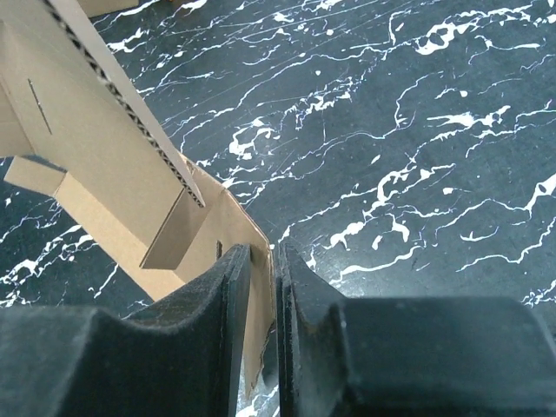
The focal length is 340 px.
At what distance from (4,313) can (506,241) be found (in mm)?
280

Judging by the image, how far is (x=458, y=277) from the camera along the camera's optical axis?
238 millimetres

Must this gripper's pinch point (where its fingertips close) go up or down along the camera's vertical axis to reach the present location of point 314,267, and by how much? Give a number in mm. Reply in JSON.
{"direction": "down", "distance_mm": 25}

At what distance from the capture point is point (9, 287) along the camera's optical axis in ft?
0.954

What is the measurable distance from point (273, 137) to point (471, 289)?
193 millimetres

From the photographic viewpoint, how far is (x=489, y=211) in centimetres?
24.9

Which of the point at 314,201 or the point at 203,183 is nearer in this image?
the point at 203,183

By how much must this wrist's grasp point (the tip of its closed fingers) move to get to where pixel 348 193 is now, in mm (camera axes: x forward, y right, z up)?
(121, 64, 31)

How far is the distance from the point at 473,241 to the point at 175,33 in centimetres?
34.6

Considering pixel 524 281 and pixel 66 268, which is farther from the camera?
pixel 66 268

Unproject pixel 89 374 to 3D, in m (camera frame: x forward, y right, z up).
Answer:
(0.031, -0.017, -0.015)

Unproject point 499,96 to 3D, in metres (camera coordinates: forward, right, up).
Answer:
(0.278, 0.182, 0.094)

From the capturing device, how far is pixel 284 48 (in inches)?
12.98

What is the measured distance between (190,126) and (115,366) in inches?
11.96

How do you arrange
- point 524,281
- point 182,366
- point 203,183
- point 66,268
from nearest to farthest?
point 182,366, point 203,183, point 524,281, point 66,268

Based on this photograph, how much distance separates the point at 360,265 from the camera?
0.251 m

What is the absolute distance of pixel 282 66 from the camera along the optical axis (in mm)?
322

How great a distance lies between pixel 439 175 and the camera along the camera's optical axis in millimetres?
264

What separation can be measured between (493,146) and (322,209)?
14.3 centimetres

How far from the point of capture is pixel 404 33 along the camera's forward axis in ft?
1.029

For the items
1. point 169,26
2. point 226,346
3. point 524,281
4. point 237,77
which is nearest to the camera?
point 226,346

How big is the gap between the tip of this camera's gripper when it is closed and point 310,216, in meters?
0.125

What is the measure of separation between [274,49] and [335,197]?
0.166 metres

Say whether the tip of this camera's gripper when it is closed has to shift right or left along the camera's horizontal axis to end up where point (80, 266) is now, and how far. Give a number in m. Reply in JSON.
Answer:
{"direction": "left", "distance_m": 0.160}

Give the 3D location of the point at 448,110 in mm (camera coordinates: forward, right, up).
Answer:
(281, 141, 84)

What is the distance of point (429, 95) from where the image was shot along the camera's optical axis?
288 mm

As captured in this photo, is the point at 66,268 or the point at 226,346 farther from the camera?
the point at 66,268
